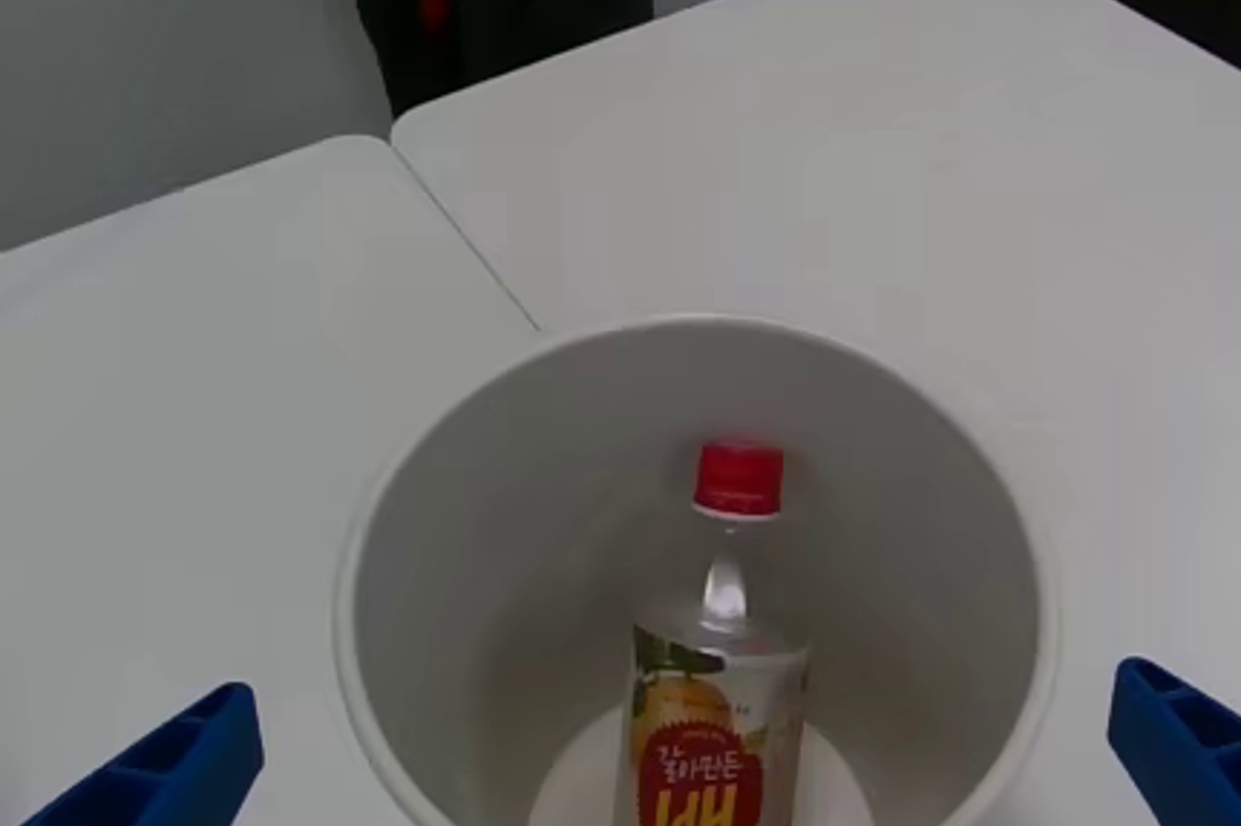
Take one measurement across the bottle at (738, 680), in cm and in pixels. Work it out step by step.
Actual span: about 5.9 cm
Endpoints: (635, 669), (804, 687)
Span in pixels = sqrt((804 - 635)^2 + (687 - 669)^2) = 170 px
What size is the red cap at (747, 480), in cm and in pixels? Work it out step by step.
Actual span: about 3.0 cm
Endpoints: (698, 480), (781, 480)
Span in pixels = 781 - 698 = 83 px
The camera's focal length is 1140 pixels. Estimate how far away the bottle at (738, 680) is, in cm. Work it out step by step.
Depth = focal length * actual span / span in pixels = 1140 * 5.9 / 170 = 39.6 cm
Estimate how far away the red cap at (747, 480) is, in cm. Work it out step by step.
Depth = focal length * actual span / span in pixels = 1140 * 3.0 / 83 = 41.2 cm
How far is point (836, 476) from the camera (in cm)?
41.5
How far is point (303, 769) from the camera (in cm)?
52.2
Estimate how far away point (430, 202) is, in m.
0.801
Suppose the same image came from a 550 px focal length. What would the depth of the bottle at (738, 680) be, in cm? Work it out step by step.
Depth = focal length * actual span / span in pixels = 550 * 5.9 / 170 = 19.1 cm
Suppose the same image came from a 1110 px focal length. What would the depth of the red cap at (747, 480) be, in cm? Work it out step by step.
Depth = focal length * actual span / span in pixels = 1110 * 3.0 / 83 = 40.1 cm
